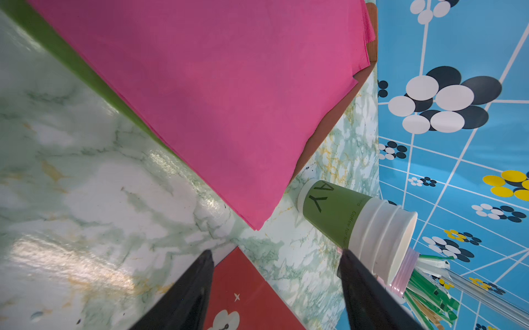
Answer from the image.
> Say the move that gets the fingers lined up with the pink napkin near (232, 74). Report lengths in inches.
Move 0.9 inches left and 3.1 inches up to align with the pink napkin.
> Depth estimate for the pink napkin, please. Report lengths in inches.
That's 4.3 inches.
